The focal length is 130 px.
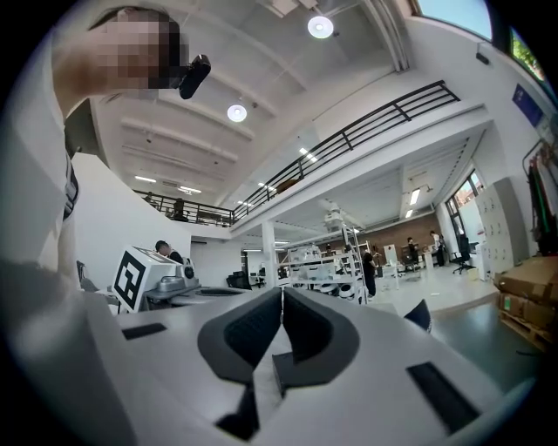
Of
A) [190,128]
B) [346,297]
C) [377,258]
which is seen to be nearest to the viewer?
[346,297]

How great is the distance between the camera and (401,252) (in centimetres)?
506.6

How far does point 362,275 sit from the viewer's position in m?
2.263

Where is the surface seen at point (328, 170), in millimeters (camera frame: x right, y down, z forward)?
(941, -1066, 2457)

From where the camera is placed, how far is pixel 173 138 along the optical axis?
4112 millimetres

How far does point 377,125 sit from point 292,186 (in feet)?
7.779

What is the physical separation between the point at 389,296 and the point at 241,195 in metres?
8.630

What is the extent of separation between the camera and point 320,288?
2502 mm

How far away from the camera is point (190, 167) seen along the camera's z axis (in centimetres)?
587.1

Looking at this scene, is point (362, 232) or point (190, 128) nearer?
point (190, 128)

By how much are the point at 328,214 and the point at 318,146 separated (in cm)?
183.5

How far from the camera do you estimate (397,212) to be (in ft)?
15.756

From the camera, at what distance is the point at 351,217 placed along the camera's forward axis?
16.524ft

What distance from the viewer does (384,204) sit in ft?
12.855

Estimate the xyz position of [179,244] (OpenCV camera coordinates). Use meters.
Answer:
(-2.633, 0.545, 2.868)

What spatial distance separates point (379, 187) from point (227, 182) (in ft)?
22.803

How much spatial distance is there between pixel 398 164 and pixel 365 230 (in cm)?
550.7

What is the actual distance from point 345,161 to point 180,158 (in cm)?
744.4

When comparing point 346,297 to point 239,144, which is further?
point 239,144

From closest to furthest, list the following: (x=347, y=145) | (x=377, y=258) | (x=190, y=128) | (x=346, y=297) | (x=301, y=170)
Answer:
(x=346, y=297) < (x=347, y=145) < (x=301, y=170) < (x=190, y=128) < (x=377, y=258)

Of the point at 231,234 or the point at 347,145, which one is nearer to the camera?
the point at 347,145

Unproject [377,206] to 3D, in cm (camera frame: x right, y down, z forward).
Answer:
(347.8, -59.6, 415.6)

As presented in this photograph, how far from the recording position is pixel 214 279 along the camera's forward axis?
212.66 inches
